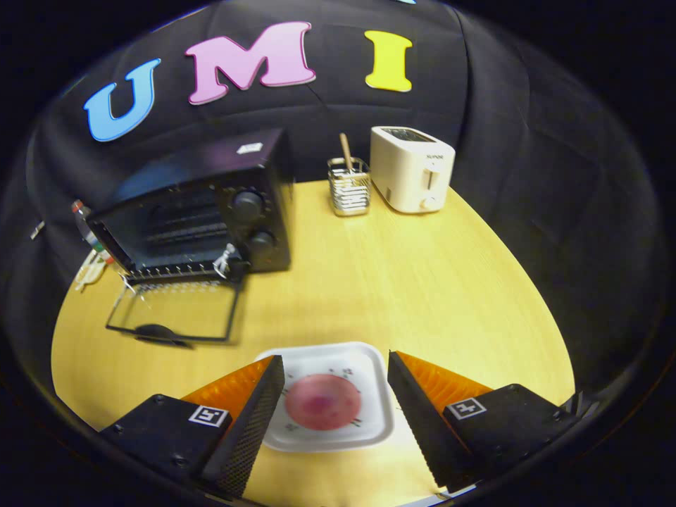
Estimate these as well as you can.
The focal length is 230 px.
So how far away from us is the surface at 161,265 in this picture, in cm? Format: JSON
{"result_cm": 30.0}
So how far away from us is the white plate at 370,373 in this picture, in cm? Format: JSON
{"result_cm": 22.9}
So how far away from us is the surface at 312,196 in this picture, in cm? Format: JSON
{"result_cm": 50.5}
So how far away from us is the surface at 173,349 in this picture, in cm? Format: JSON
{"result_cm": 23.5}
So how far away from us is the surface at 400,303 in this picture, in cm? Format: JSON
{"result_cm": 30.6}
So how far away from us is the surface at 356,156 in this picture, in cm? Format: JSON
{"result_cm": 65.5}
